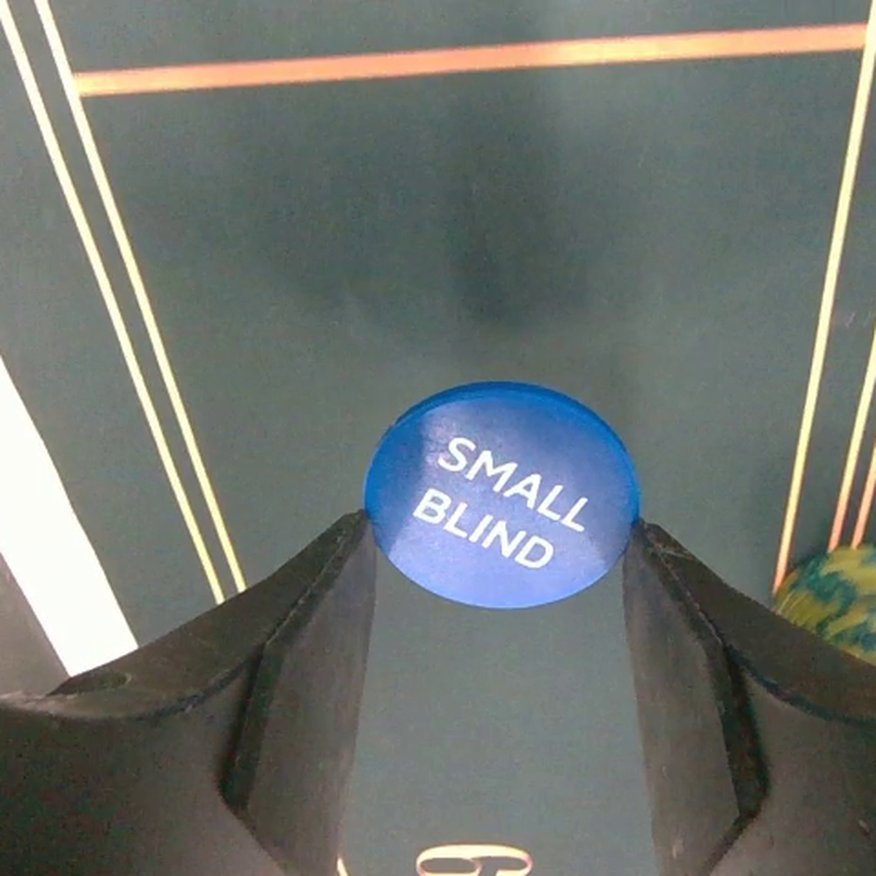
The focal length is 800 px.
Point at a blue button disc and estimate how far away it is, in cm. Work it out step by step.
Pixel: (500, 484)
Endpoints: (365, 496), (637, 496)
Span in the image = 637 - 365 = 272 px
Actual span: about 4.7 cm
Depth = focal length * actual span / span in the image = 800 * 4.7 / 272 = 13.8 cm
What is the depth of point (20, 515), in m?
0.209
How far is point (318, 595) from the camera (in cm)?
10.2
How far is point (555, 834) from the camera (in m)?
0.293
